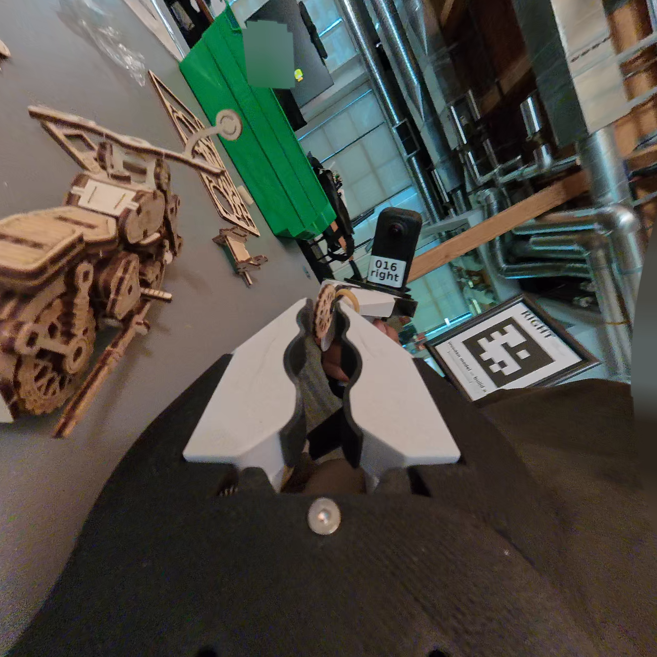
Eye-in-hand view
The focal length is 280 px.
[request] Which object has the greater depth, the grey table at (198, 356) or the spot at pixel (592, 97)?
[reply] the spot at pixel (592, 97)
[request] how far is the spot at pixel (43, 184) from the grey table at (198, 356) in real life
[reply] 10 centimetres
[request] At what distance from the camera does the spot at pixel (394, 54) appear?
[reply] 436 centimetres
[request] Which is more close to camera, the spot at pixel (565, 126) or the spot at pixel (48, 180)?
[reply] the spot at pixel (48, 180)
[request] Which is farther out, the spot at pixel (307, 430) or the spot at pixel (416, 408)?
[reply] the spot at pixel (307, 430)
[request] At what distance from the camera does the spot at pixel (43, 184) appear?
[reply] 12 centimetres
